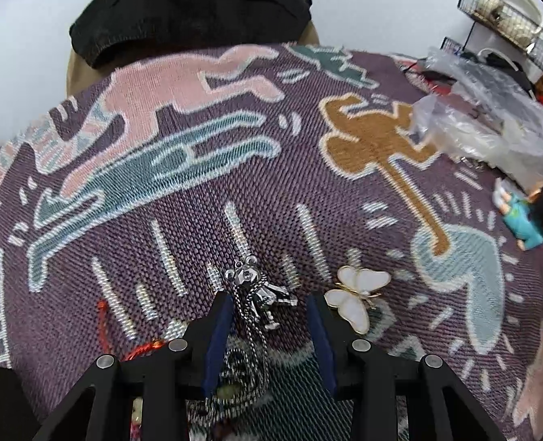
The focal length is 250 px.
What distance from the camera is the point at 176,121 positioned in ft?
0.672

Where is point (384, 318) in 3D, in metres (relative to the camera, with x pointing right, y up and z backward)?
(0.066, -0.056, -0.127)

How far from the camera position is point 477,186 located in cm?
20.0

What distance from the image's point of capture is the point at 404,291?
0.136 meters

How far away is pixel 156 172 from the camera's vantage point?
0.559 ft

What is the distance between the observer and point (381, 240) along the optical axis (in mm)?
154

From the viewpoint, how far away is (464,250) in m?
0.156

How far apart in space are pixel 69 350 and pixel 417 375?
0.578 ft

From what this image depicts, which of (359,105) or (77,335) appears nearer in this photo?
(77,335)

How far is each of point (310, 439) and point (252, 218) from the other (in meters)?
0.134

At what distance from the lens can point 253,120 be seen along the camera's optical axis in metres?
0.208

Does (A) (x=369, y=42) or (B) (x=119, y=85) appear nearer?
(B) (x=119, y=85)

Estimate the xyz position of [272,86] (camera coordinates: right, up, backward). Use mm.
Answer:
(1, 146, -245)

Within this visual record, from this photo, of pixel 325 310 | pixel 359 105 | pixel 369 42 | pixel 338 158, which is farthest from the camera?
pixel 369 42

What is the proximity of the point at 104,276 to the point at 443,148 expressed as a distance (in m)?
0.311

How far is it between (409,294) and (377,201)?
0.071 m

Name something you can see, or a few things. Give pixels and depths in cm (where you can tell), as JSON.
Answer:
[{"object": "bear pendant necklace", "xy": [256, 296]}, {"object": "beaded bracelet", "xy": [144, 351]}, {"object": "butterfly brooch", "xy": [357, 292], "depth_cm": 13.0}]

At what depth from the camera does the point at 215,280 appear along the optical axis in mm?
133
